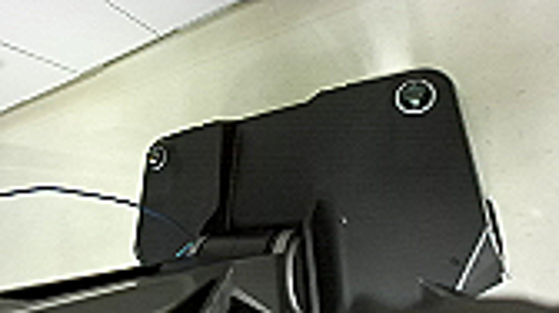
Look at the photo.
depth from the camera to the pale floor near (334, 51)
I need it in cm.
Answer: Roughly 82.9 cm from the viewpoint.
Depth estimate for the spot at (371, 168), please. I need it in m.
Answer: Somewhere near 0.454 m.
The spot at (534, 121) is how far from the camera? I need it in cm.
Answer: Approximately 59.5 cm.
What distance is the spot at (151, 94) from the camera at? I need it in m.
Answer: The depth is 1.141 m.
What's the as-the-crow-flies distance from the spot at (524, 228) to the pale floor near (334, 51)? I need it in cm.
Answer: 58.8 cm or so.
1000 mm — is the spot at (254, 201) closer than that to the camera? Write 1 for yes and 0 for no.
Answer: 1
